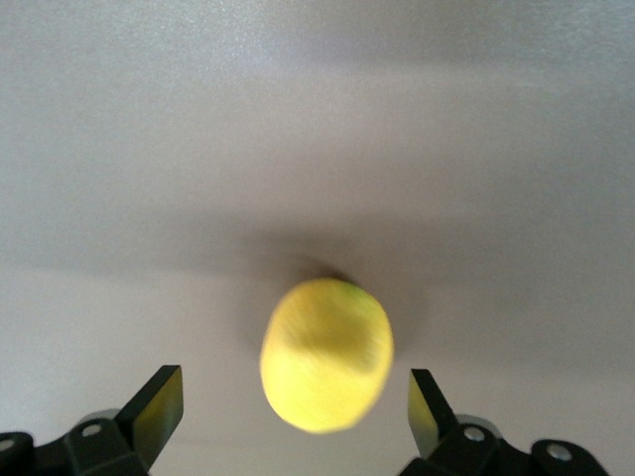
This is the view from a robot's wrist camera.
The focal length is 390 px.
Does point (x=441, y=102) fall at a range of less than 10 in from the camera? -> Yes.
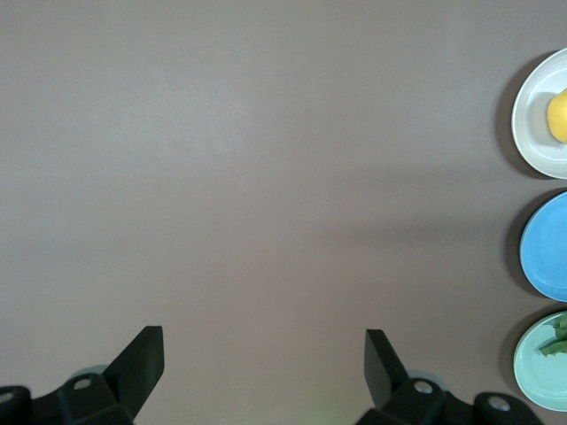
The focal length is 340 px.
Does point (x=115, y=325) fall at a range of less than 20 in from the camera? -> No.
